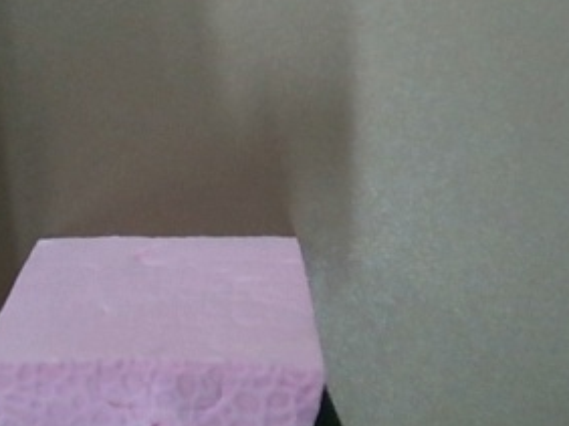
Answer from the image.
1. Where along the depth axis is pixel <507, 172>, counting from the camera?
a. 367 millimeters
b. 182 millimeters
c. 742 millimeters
b
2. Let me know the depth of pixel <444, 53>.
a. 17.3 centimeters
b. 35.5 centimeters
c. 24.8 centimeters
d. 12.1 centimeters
a
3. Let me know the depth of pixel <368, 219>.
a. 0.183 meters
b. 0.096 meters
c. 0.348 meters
a
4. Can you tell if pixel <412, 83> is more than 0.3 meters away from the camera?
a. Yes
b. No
b
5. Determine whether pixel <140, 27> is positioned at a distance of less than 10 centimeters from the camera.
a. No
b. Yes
a
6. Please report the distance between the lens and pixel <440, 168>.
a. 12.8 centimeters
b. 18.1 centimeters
b
